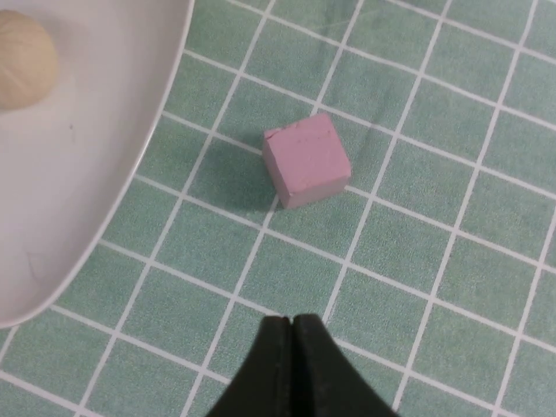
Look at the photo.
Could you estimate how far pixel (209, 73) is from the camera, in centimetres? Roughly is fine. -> 32
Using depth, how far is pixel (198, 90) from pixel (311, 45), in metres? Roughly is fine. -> 0.07
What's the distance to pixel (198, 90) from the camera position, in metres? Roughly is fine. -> 0.31
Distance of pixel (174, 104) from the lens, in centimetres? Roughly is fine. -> 31
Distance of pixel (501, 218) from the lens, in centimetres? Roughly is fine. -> 30
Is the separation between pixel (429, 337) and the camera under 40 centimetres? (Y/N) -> Y
